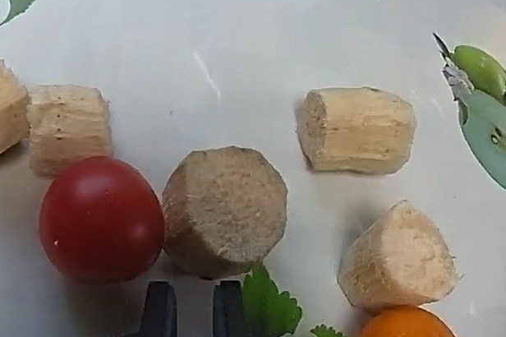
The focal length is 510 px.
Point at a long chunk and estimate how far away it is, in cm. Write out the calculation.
Location: (354, 131)
Edges: (353, 172), (357, 87)
Size in pixels = √((357 − 353)² + (172 − 87)²) = 85 px
Physical size ≈ 2.9 cm
Distance = focal length × physical size ÷ size in pixels = 510 × 2.9 ÷ 85 = 17.4 cm
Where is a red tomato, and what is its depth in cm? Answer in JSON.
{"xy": [101, 219], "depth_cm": 11.6}
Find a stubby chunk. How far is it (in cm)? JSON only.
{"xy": [397, 258], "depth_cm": 13.4}
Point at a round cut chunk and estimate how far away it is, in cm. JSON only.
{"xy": [225, 214], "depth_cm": 12.6}
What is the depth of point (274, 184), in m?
0.134
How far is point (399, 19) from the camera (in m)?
0.238
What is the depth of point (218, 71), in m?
0.184
